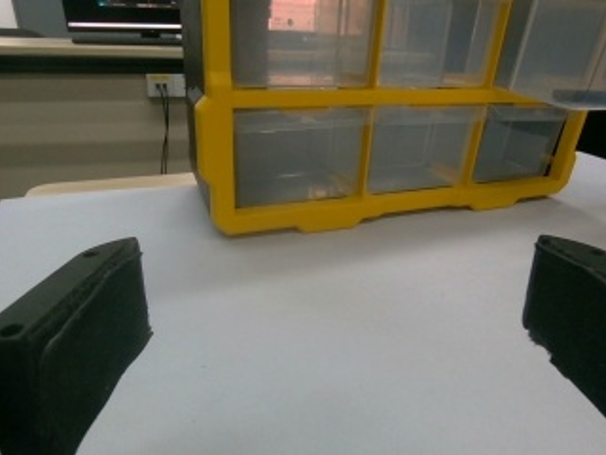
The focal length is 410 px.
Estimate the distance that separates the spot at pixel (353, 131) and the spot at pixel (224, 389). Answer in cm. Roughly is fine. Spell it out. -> twenty-three centimetres
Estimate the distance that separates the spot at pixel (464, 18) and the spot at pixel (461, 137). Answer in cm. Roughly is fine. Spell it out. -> eleven centimetres
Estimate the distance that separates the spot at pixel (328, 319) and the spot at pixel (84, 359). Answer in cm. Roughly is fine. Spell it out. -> twenty centimetres
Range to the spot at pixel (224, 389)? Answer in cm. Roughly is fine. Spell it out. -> twenty-one centimetres
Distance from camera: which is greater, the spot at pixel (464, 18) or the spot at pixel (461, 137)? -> the spot at pixel (461, 137)
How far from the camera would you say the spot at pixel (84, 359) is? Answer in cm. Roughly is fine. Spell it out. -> seven centimetres
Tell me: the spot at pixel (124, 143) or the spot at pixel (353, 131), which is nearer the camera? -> the spot at pixel (353, 131)
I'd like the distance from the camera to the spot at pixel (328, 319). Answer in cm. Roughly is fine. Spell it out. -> twenty-six centimetres
